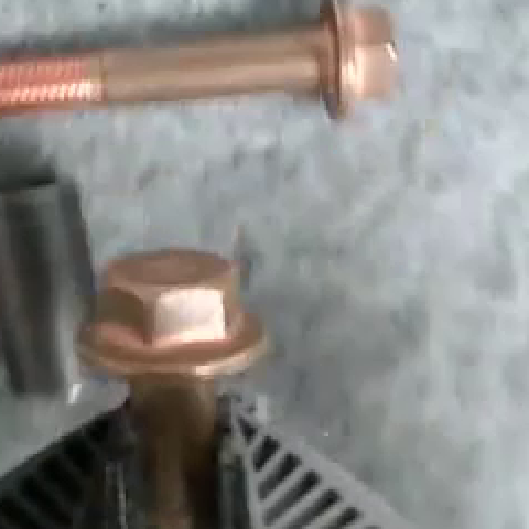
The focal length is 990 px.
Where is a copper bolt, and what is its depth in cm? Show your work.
Location: (338, 58)
Edge pixels: (2, 61), (395, 56)
Apparent size = √((395 − 2)² + (61 − 56)²) = 393 px
Physical size ≈ 6.1 cm
Distance from the camera = focal length × physical size / apparent size = 990 × 6.1 / 393 = 15.4 cm
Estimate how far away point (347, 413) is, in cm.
17.8
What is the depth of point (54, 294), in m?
0.155
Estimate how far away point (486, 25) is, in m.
0.165
